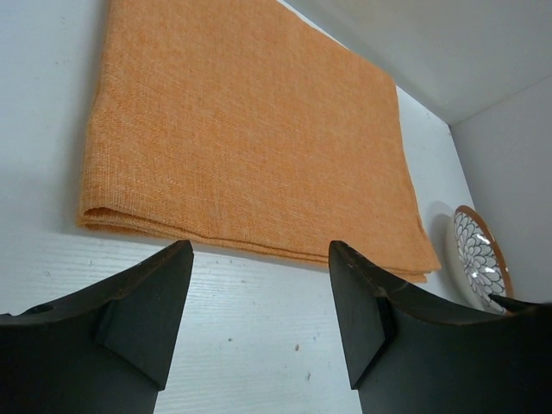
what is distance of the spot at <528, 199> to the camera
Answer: I'd say 71.2 cm.
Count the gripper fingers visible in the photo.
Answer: Two gripper fingers
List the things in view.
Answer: A folded orange cloth and a patterned bowl or plate on a white surface, with two dark gripper fingers in front.
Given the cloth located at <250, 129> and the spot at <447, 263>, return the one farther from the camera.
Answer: It would be the spot at <447, 263>.
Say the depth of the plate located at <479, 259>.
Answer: Maybe 62.0 cm.
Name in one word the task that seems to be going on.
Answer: Folding
